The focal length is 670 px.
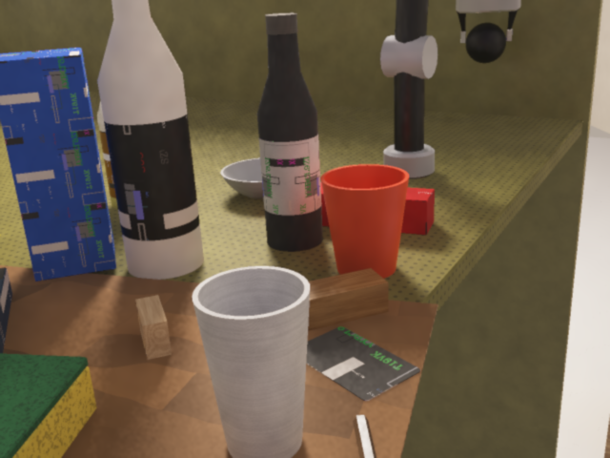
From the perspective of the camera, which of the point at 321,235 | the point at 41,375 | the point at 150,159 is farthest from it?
the point at 321,235

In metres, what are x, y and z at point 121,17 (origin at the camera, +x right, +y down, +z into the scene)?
(-0.158, -0.182, 0.578)

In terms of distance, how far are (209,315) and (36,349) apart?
0.243 meters

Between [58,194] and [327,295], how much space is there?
0.279m

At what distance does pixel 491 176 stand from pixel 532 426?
76.6 cm

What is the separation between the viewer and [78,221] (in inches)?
25.11

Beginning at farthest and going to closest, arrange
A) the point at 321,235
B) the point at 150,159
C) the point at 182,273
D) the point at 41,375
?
the point at 321,235, the point at 182,273, the point at 150,159, the point at 41,375

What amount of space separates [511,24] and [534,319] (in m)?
0.585

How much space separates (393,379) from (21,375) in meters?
0.241

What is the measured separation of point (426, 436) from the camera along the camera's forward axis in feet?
5.204

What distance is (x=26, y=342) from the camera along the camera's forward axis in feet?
1.761

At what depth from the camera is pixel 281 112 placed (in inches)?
25.16

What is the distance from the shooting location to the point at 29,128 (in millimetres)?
598

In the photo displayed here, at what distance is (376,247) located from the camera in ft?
1.965

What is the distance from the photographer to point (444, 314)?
1448 millimetres

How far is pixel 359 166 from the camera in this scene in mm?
643

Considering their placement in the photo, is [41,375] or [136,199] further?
[136,199]

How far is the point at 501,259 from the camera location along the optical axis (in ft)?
4.389

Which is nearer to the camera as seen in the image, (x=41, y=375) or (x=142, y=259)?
(x=41, y=375)

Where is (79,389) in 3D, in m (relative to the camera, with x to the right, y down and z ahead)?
(-0.142, 0.101, 0.422)

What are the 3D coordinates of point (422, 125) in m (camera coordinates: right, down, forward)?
(0.157, -0.138, 0.892)

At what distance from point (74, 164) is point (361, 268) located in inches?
11.08

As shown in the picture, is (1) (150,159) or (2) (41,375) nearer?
(2) (41,375)
